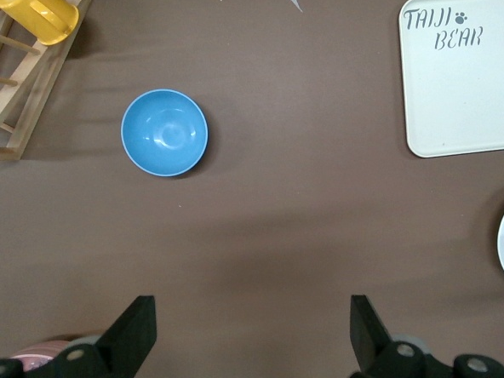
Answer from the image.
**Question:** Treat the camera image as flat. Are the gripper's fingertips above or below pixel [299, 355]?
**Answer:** above

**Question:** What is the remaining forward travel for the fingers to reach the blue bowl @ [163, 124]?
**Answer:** 0.394 metres

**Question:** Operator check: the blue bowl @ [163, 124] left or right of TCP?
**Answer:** left

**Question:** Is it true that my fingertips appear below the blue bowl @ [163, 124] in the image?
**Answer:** yes

